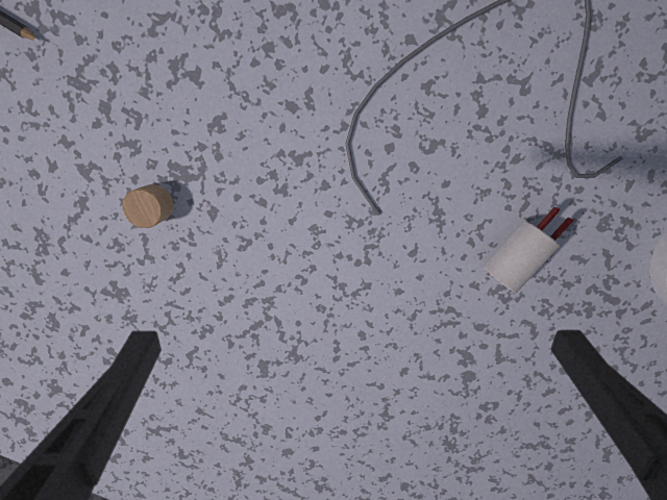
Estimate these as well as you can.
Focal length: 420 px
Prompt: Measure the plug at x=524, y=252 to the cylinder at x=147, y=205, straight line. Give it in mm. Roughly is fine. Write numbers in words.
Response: Two hundred sixty millimetres.

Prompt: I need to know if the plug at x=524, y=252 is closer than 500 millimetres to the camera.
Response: Yes.

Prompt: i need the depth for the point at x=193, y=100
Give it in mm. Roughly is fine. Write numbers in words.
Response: Two hundred ninety-two millimetres.

